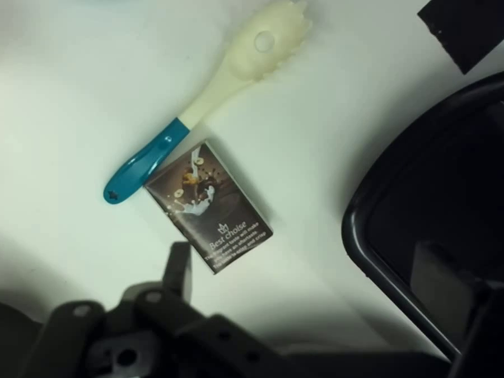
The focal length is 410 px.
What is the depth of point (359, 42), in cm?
24.7
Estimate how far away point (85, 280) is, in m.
0.29
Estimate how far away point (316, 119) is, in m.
0.26
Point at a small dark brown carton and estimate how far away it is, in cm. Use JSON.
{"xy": [195, 191], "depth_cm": 25.2}
